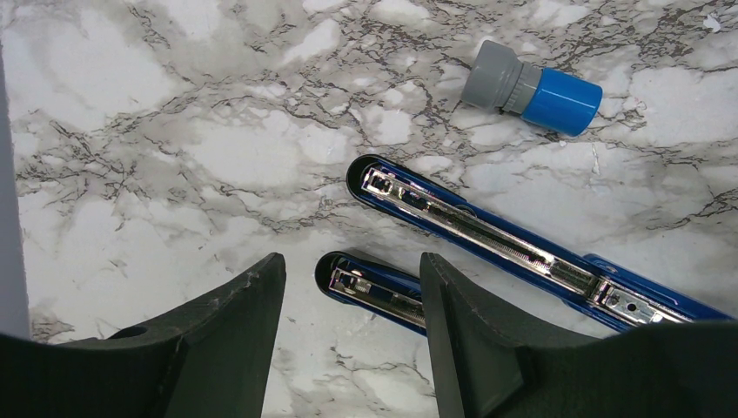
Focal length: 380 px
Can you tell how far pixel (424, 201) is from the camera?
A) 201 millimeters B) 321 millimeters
A) 201 millimeters
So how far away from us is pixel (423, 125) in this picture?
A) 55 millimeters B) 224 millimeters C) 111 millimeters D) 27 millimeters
B) 224 millimeters
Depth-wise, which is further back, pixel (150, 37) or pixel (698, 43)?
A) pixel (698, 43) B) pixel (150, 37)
B) pixel (150, 37)
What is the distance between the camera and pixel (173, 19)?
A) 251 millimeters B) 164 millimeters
A) 251 millimeters
